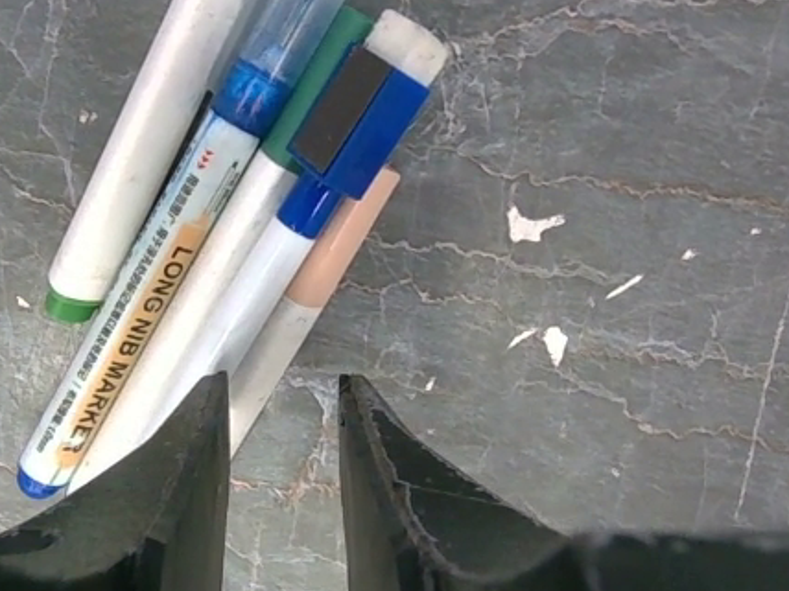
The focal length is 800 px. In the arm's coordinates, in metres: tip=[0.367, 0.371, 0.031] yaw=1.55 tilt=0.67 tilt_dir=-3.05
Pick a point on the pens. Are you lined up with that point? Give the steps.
Pens: at (164, 133)
Spot straight below the gripper: (289, 373)
Error right in the picture ≈ -0.023 m
Error up in the picture ≈ 0.047 m
Picture right, in the arm's axes = (cos(yaw), sin(yaw)) = (cos(1.55), sin(1.55)) = (0.021, 1.000)
Picture up, in the arm's axes = (-sin(yaw), cos(yaw)) = (-1.000, 0.021)
Move = error right × picture right + error up × picture up = -0.023 × (0.021, 1.000) + 0.047 × (-1.000, 0.021) = (-0.047, -0.022) m
Target = tip + move = (0.367, 0.371) + (-0.047, -0.022) = (0.320, 0.349) m
Distance to move = √((-0.047)² + (-0.022)²) = 0.052 m
Lined up (within 0.02 m)? 0.052 ≥ 0.02, so no
